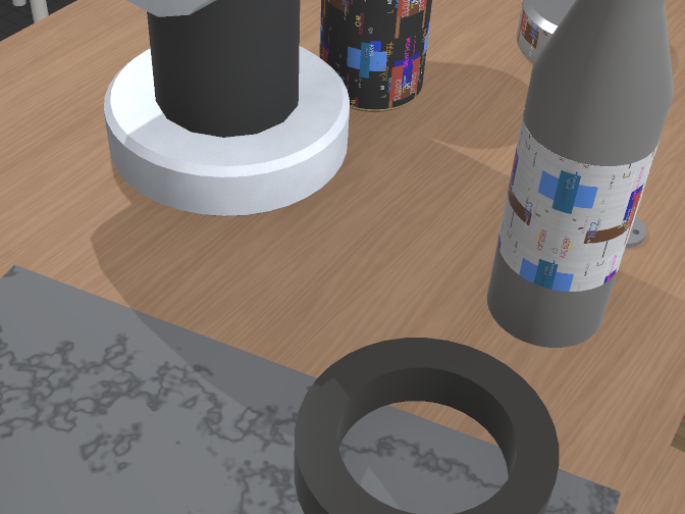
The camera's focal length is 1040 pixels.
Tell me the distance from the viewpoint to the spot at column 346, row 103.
about 23.4 inches
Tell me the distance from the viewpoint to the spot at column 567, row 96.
about 16.4 inches
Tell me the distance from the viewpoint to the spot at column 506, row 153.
about 24.4 inches
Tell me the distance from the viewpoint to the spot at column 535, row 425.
about 17.5 inches
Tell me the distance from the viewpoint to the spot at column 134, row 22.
about 27.7 inches
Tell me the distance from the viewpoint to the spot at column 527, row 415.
about 17.7 inches
